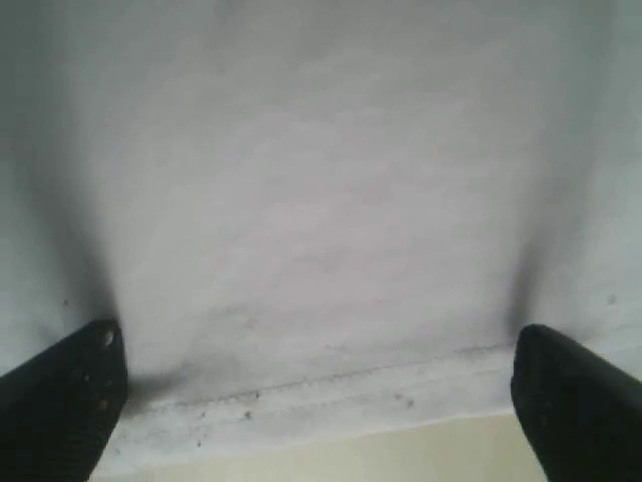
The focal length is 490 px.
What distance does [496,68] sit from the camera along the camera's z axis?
0.101 m

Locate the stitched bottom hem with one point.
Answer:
(302, 402)

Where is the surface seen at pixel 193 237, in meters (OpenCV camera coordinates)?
(-0.028, 0.004, 0.110)

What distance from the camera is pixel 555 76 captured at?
4.07 inches

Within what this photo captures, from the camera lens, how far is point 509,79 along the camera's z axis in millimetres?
103

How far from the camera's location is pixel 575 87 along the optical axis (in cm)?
10.5

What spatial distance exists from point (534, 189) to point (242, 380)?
0.278 feet

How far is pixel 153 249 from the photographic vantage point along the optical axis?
110 mm

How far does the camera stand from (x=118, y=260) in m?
0.110

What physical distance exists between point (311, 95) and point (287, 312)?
2.05 inches

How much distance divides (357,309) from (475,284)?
1.18 inches

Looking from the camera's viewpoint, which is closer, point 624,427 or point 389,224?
point 624,427

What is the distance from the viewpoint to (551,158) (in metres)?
0.111

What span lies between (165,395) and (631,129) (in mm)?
126

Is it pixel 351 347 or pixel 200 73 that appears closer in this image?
pixel 200 73

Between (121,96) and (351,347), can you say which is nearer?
(121,96)

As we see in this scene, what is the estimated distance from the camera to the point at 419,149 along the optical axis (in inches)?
4.21

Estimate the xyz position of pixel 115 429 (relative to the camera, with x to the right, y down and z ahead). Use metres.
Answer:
(-0.051, 0.053, 0.126)
